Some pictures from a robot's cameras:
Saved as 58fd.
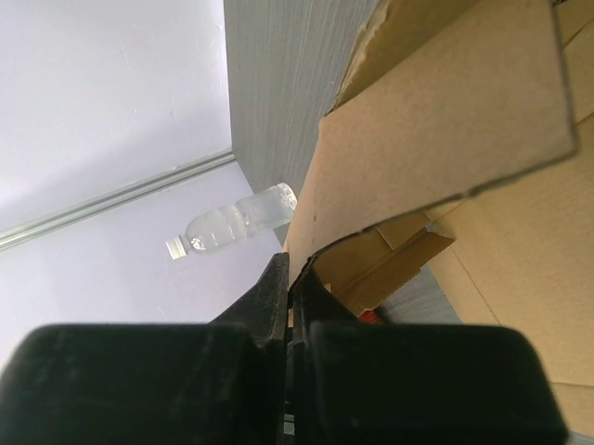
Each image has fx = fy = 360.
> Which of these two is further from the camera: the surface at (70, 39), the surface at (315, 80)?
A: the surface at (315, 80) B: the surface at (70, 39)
B
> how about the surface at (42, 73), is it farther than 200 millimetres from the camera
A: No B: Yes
B
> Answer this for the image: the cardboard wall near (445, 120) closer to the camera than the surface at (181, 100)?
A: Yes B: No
A
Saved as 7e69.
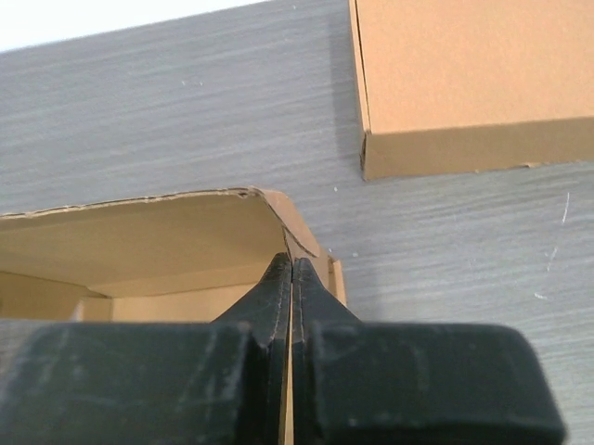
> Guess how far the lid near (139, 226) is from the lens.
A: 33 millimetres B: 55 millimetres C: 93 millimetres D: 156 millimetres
D
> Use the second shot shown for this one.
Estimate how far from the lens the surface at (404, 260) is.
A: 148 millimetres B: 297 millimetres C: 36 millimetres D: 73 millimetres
B
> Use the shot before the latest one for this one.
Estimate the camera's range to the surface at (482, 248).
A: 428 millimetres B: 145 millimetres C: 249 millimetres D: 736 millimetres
C
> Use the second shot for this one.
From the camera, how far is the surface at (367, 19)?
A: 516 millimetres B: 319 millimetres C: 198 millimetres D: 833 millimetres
B
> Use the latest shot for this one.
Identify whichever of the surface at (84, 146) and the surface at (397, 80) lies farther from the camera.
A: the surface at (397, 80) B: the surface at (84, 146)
B
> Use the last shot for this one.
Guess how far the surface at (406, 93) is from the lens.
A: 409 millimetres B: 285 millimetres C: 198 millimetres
B
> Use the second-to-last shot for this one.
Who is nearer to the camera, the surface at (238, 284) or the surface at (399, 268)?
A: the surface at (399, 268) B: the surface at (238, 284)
A
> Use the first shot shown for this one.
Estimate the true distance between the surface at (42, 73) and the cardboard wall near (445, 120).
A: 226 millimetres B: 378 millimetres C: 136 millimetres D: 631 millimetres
D
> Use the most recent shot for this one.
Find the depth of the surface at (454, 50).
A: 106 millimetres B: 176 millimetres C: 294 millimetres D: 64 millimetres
C
